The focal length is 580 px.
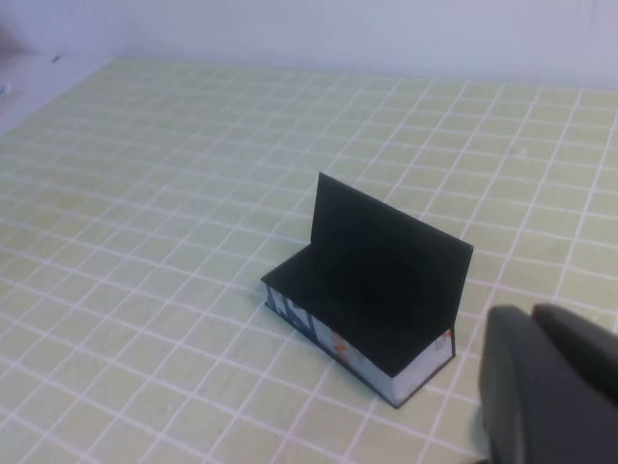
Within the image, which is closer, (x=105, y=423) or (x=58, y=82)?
(x=105, y=423)

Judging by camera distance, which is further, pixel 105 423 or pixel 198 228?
pixel 198 228

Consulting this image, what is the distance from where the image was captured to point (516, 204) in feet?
1.918

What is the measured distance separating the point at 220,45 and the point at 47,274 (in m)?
0.518

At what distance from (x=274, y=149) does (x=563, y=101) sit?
35.8cm

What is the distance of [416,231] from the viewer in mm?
439

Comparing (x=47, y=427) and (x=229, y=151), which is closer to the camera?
(x=47, y=427)

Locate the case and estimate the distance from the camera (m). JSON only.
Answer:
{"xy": [372, 291], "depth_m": 0.484}

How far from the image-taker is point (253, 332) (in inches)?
20.58

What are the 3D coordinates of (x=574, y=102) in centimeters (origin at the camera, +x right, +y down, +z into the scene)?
(31.8, -16.8, 70.4)

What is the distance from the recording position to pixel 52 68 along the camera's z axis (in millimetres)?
1176

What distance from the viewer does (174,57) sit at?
1.067m

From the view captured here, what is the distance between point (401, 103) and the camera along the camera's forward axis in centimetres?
78.8

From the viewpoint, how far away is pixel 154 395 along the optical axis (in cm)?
49.1

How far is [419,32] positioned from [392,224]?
0.432 m

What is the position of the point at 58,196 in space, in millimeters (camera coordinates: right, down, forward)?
(-330, -63, 785)

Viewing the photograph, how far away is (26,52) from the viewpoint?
1288mm
